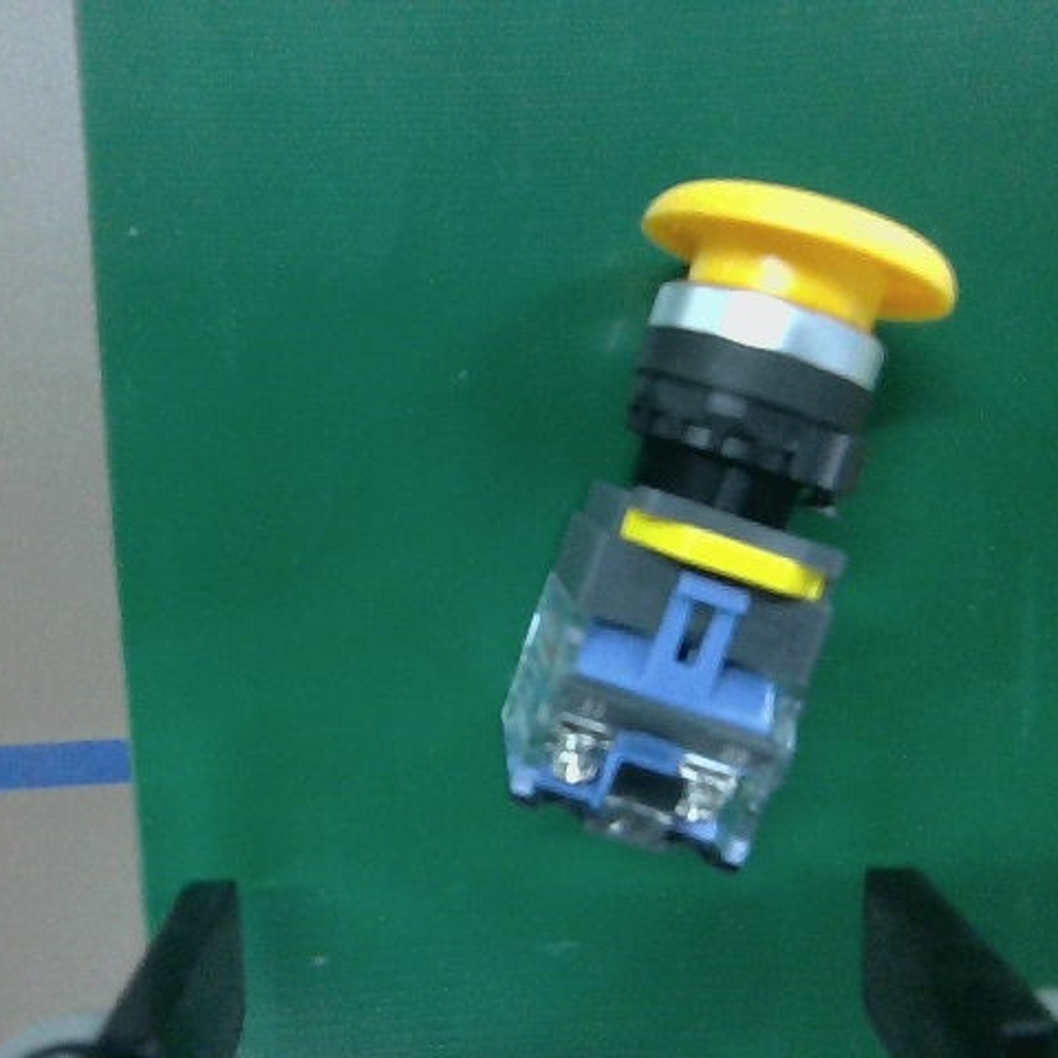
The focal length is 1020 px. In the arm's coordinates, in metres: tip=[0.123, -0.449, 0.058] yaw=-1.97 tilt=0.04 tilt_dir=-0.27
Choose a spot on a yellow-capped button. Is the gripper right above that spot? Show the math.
Yellow-capped button: at (814, 252)
Where the gripper would land: (546, 905)
Error right in the picture: about 0.029 m
Error up in the picture: about 0.094 m
Picture right, in the arm's axes = (cos(yaw), sin(yaw)) = (cos(-1.97), sin(-1.97)) = (-0.389, -0.921)
Picture up, in the arm's axes = (-sin(yaw), cos(yaw)) = (0.921, -0.389)
Move = error right * picture right + error up * picture up = 0.029 * (-0.389, -0.921) + 0.094 * (0.921, -0.389) = (0.075, -0.063) m
New position = tip + move = (0.123, -0.449) + (0.075, -0.063) = (0.198, -0.512) m
Distance to move = sqrt(0.075^2 + (-0.063)^2) = 0.098 m
Lined up (within 0.02 m)? 0.098 >= 0.02, so no
